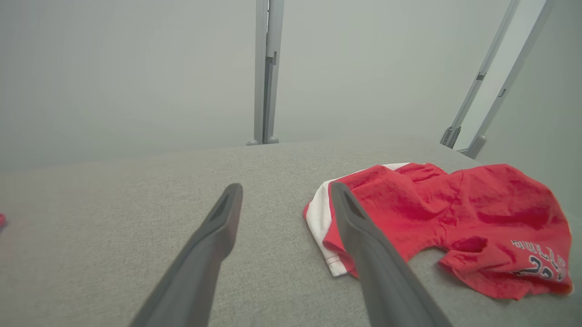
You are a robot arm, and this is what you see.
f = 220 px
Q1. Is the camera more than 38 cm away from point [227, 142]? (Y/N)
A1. Y

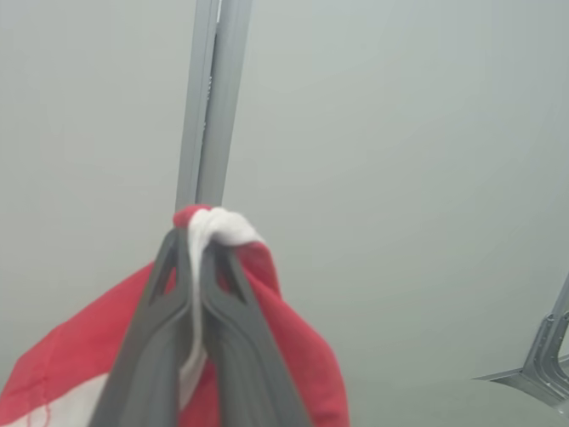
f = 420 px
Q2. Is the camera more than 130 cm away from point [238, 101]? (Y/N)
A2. N

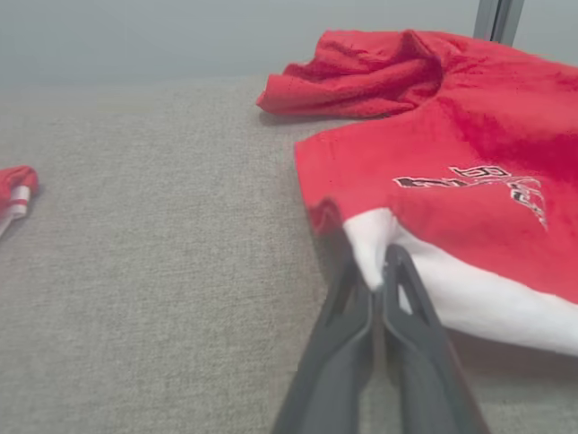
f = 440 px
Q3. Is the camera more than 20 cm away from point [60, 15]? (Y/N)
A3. Y

